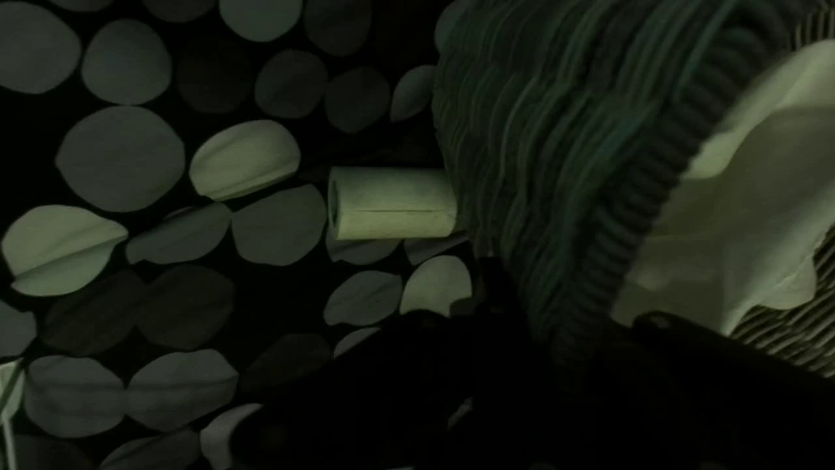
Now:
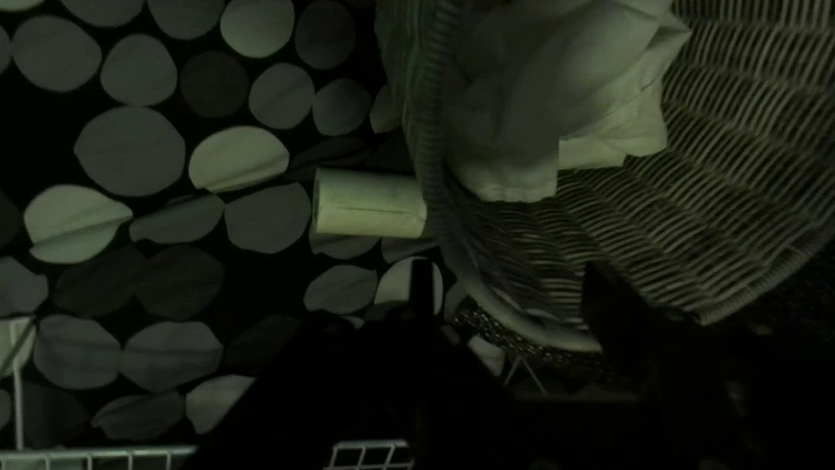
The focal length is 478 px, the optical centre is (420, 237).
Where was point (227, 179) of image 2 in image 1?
[234, 184]
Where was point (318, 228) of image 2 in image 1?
[339, 235]
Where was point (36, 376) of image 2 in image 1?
[30, 427]
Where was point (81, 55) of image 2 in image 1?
[57, 47]
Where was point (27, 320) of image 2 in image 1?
[14, 364]
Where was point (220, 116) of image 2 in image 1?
[222, 112]
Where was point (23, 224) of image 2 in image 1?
[2, 255]
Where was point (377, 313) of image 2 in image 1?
[403, 322]
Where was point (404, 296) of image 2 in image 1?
[432, 300]
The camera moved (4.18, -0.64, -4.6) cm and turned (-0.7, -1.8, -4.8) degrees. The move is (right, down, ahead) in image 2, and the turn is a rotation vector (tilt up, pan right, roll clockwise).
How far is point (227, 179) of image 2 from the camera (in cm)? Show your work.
Same point in image 1: (234, 184)
Lens distortion: small
Without the rotation = (234, 184) rotated by (0.7, 1.8, 4.8) degrees = (256, 164)
Disparity in x = 256 − 227 = 29 px
Pixels from centre = 256 − 420 = -164 px
Depth = (focal length × move right − pixels from centre × move ahead) ÷ disparity = (478 × 4.18 − (-164) × (-4.6)) ÷ 29 = (1998.04 − 754.4) ÷ 29 = 1243.64 ÷ 29 = 42.9 cm
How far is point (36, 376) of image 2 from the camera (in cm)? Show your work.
Same point in image 1: (30, 427)
Lens distortion: small
Without the rotation = (30, 427) rotated by (0.7, 1.8, 4.8) degrees = (42, 384)
Disparity in y = 384 − 376 = 8 px, too small to triangulate
Depth ≈ 49.8 cm
